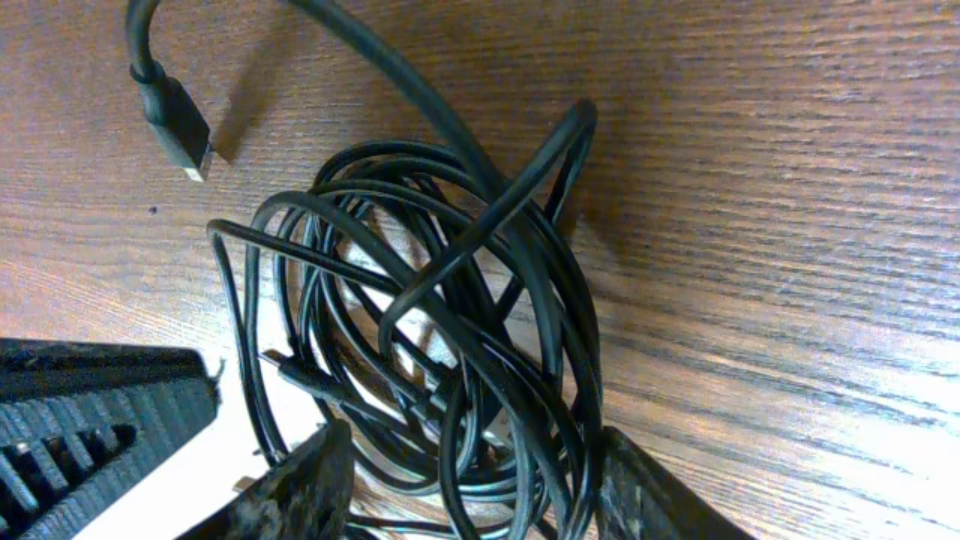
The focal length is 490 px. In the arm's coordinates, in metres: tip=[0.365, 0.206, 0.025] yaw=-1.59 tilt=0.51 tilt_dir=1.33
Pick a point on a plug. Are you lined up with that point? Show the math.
Plug: at (182, 129)
Spot straight below the gripper: (538, 372)
Error right in the picture ~ -0.110 m
Error up in the picture ~ 0.057 m
Picture right, in the arm's axes = (cos(yaw), sin(yaw)) = (cos(-1.59), sin(-1.59)) = (-0.019, -1.000)
Picture up, in the arm's axes = (-sin(yaw), cos(yaw)) = (1.000, -0.019)
Move = error right * picture right + error up * picture up = -0.110 * (-0.019, -1.000) + 0.057 * (1.000, -0.019) = (0.059, 0.109) m
Target = tip + move = (0.365, 0.206) + (0.059, 0.109) = (0.424, 0.315) m
Length of the move = sqrt(0.059**2 + 0.109**2) = 0.124 m
Lined up (within 0.02 m)? 0.124 >= 0.02, so no
